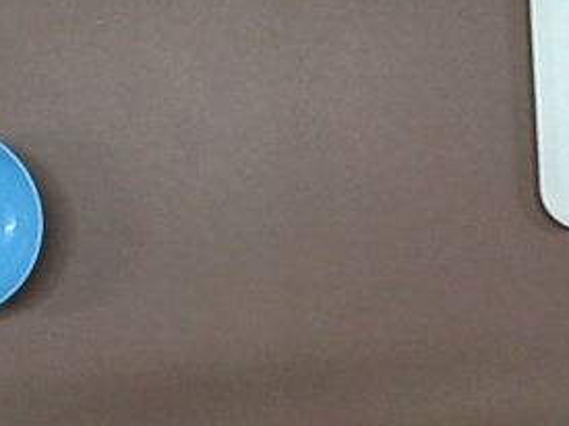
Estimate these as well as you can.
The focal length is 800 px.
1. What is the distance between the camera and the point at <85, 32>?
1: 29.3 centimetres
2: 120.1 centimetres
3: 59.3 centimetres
3
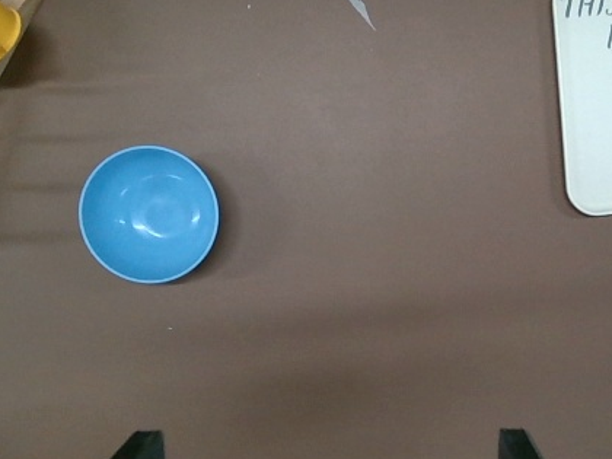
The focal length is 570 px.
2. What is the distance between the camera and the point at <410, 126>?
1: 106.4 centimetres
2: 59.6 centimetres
2
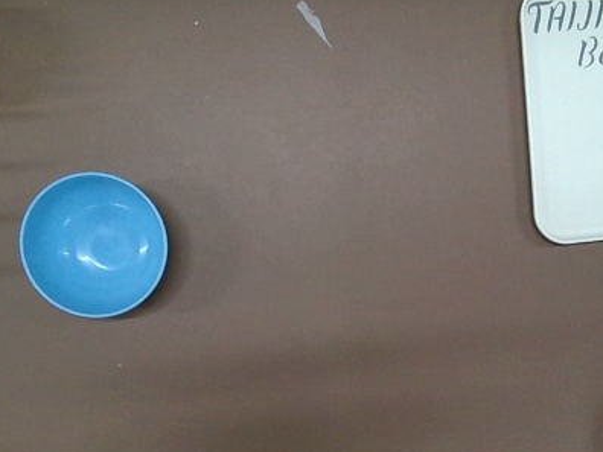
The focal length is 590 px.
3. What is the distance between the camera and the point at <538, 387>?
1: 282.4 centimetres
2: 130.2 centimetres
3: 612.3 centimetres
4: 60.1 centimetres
4
